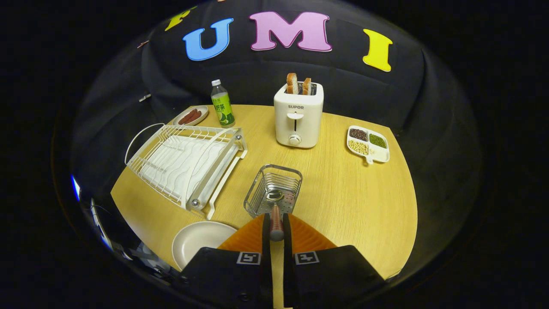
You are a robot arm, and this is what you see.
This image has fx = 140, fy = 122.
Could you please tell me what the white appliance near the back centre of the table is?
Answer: A toaster
What's the camera-distance offset of the spot at (266,54) beyond the spot at (253,256)? (in mm) Just the number.
Answer: 377
What is the true 3D distance from the white dish rack at (186,165) to the spot at (266,54)? (in mm) Just the number.
Answer: 590
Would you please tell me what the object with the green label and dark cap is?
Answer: It is a bottle.
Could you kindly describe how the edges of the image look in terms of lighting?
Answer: Very dark, almost black
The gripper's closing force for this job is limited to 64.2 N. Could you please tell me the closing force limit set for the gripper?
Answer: 64.2 N
Now determine: the white dish rack at (186,165) or the spot at (167,190), which is farther from the camera?
Answer: white dish rack at (186,165)
From this vantage point, how far off is the spot at (342,224)? (in mm) Just the number.
Answer: 228
